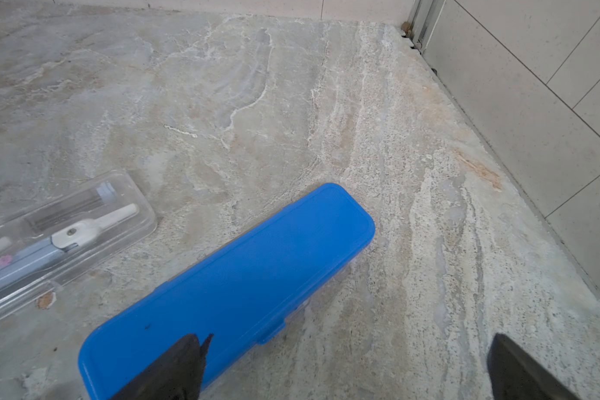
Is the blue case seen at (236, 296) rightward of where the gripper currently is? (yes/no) no
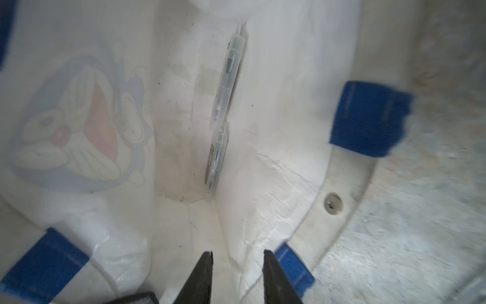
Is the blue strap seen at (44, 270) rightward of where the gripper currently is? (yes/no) no
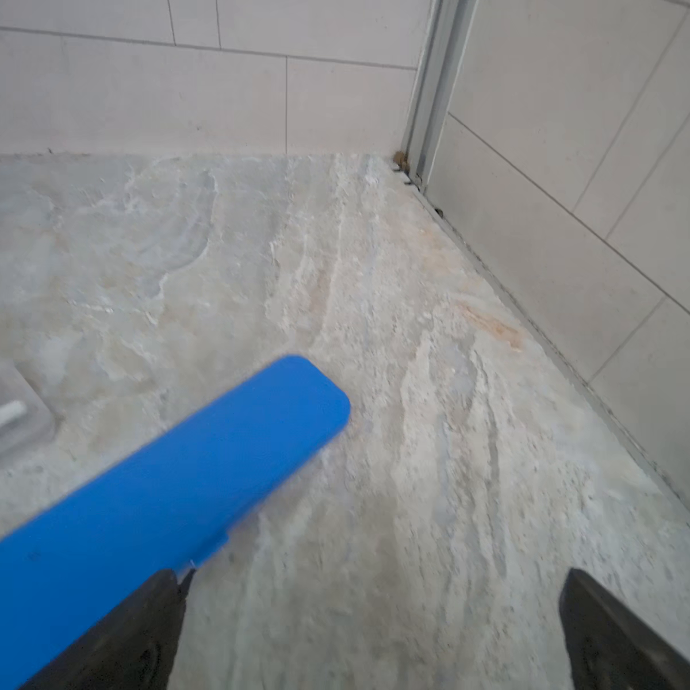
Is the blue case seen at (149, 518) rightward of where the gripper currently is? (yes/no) no
